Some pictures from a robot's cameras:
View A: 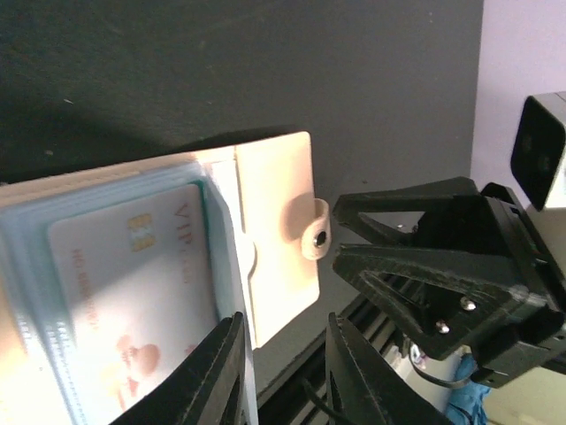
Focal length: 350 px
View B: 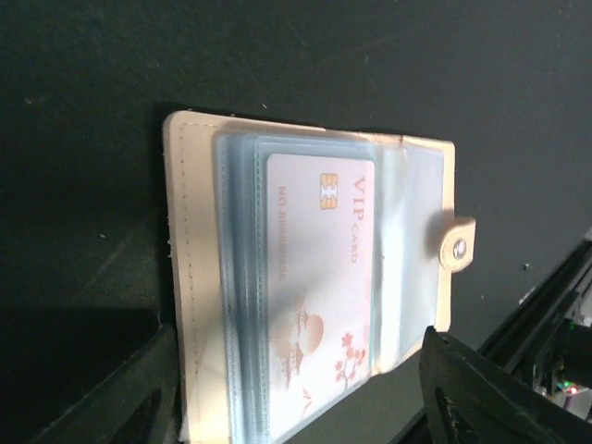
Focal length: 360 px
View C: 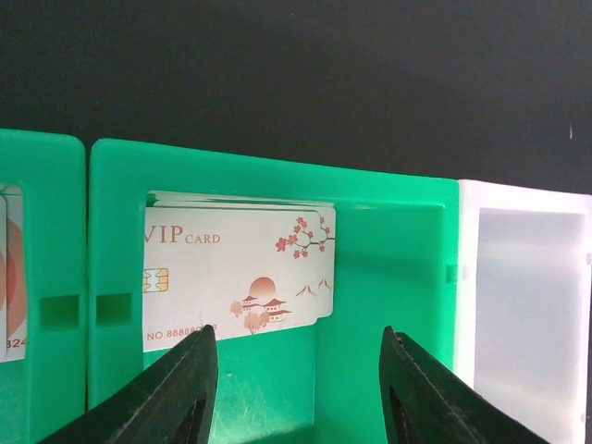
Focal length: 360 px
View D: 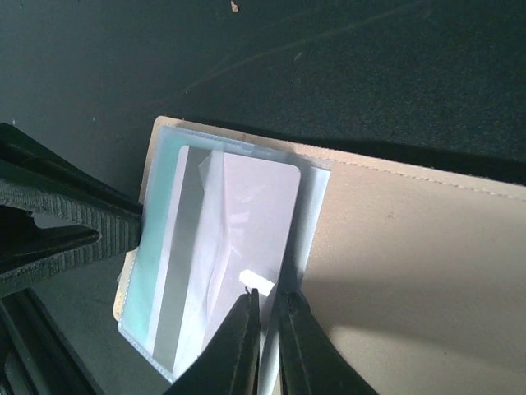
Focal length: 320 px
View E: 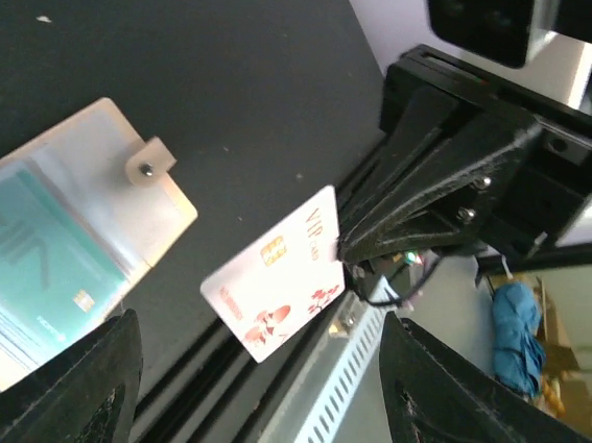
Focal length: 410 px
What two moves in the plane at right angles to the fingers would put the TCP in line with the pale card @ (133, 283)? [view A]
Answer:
Left: 51 mm / up: 1 mm.
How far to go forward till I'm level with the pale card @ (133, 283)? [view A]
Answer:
21 mm.
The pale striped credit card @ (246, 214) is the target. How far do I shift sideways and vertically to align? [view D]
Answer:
Left: 7 mm / up: 21 mm.
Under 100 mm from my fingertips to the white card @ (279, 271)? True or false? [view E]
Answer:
True.
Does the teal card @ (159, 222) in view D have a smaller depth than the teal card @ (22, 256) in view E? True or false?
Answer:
True.
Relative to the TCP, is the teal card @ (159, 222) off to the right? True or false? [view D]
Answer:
False.
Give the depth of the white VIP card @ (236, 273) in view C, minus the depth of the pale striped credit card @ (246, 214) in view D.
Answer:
50 mm.
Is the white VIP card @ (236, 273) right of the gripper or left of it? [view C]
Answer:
Left.
